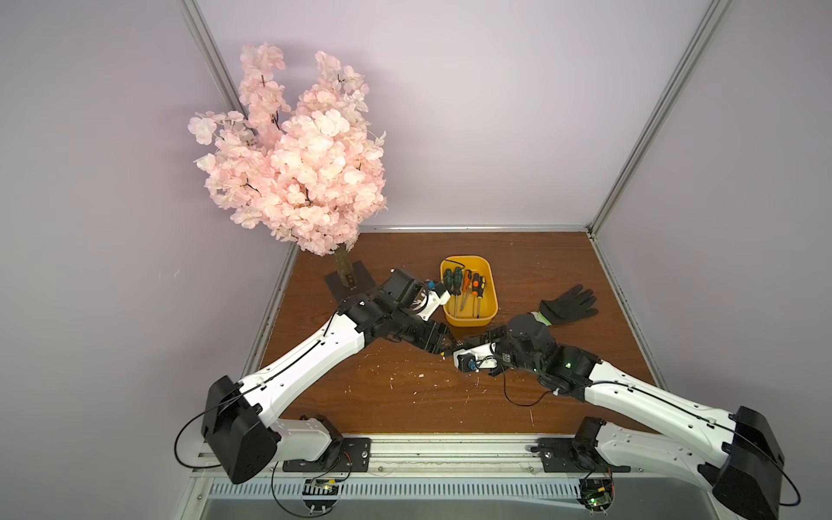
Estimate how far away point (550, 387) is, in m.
0.559
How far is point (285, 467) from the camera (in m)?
0.736
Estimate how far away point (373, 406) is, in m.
0.829
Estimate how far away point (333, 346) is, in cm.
48.6
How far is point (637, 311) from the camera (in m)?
1.035
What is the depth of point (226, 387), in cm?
42.0
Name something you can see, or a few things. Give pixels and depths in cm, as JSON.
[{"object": "black yellow grip screwdriver", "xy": [482, 280], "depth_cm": 104.1}, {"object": "pink artificial blossom tree", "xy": [307, 172], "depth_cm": 59.1}, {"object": "black work glove", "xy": [576, 303], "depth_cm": 100.2}]
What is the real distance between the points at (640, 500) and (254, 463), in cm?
79.5
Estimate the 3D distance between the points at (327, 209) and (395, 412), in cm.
54.6
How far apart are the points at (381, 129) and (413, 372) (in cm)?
98.0
